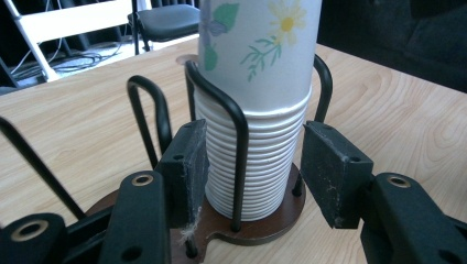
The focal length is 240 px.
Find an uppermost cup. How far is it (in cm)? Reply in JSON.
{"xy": [258, 33], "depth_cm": 10.5}
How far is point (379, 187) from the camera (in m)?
0.07
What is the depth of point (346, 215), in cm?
7.8
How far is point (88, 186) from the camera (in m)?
0.23
